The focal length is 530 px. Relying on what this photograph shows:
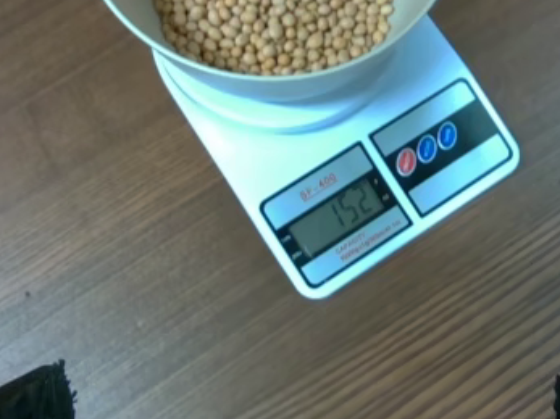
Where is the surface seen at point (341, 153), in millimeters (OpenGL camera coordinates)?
(34, 31, -289)

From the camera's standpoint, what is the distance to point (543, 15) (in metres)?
0.325

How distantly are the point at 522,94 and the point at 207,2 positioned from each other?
0.645 feet

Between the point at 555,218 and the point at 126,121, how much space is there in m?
0.264

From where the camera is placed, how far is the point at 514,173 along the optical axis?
1.008ft

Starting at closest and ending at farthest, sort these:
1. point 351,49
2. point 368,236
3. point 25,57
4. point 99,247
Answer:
point 351,49, point 368,236, point 99,247, point 25,57

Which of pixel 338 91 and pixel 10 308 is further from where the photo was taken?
pixel 10 308

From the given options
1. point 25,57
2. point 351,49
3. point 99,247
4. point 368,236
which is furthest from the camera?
point 25,57

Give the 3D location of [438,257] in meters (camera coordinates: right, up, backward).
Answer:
(0.093, -0.028, -0.300)

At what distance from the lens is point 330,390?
0.290m

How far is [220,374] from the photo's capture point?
0.294 meters

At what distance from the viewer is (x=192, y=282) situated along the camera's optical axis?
0.995 ft

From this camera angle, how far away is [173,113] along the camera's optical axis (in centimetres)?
32.2

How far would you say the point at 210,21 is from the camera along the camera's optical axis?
270 millimetres

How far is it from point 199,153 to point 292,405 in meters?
0.154

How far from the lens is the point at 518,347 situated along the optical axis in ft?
0.949

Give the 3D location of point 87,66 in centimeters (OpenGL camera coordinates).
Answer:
(-11.6, 8.7, -33.0)

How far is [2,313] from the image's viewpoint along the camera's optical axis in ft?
0.999

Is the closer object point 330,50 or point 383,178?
point 330,50

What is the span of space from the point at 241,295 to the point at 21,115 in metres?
0.170

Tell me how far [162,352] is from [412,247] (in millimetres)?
154

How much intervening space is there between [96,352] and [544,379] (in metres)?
0.253

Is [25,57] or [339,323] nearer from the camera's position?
[339,323]
